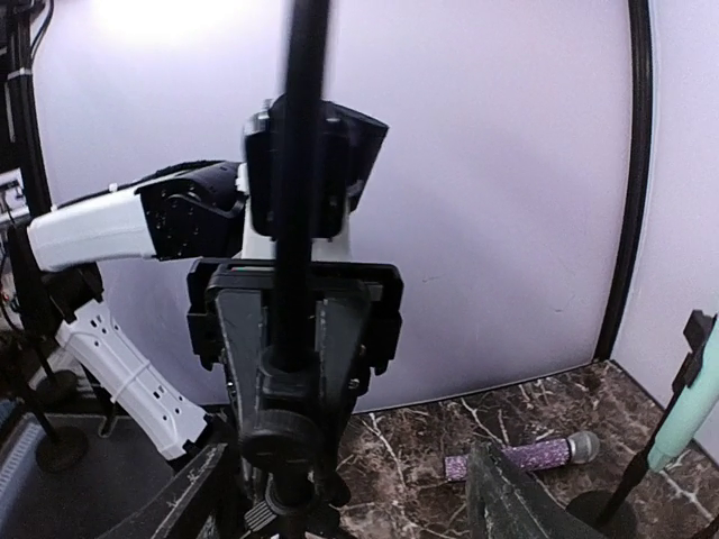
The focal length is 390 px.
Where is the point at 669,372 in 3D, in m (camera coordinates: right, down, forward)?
(0.591, 0.188, 0.522)

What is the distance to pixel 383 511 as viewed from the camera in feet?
1.433

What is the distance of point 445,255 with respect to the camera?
0.589 metres

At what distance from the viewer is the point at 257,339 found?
139 millimetres

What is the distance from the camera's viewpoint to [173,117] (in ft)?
1.511

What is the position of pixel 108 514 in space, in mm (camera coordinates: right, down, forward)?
(-347, 353, 402)

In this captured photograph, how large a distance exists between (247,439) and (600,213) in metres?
0.720

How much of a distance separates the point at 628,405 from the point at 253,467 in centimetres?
71.0

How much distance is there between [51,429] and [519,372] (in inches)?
34.80

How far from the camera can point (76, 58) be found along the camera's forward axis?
39.9 centimetres

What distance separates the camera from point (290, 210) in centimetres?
8.3

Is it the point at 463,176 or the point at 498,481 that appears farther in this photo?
the point at 463,176

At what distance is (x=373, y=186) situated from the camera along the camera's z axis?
53.8 centimetres

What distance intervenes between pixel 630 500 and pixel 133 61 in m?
0.924

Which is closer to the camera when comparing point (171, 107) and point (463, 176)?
point (171, 107)

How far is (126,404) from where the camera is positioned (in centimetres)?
35.5

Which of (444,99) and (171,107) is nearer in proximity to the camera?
(171,107)

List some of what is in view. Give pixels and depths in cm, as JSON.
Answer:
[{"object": "purple glitter microphone", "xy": [522, 455], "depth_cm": 45.7}]
